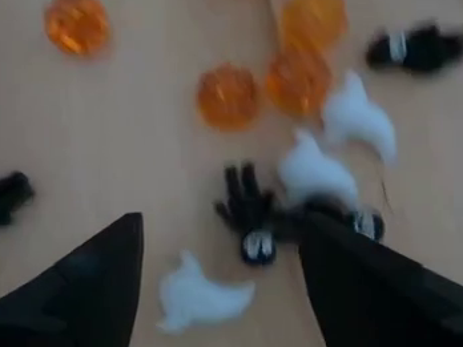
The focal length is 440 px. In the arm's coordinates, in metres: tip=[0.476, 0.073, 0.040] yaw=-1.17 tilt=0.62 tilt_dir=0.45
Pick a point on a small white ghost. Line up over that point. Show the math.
Small white ghost: at (201, 301)
Going straight down, the gripper lands at: (214, 239)
Error right in the image ≈ -0.005 m
Error up in the image ≈ -0.020 m
Image right, in the arm's axes = (cos(yaw), sin(yaw)) = (cos(-1.17), sin(-1.17)) = (0.390, -0.921)
Image up, in the arm's axes = (-sin(yaw), cos(yaw)) = (0.921, 0.390)
Move = error right × image right + error up × image up = -0.005 × (0.390, -0.921) + (-0.020) × (0.921, 0.390) = (-0.020, -0.003) m
New position = tip + move = (0.476, 0.073) + (-0.020, -0.003) = (0.456, 0.070) m
Length of the move = √((-0.020)² + (-0.003)²) = 0.02022 m
Lined up already (within 0.02 m)? 0.02022 ≥ 0.02, so no
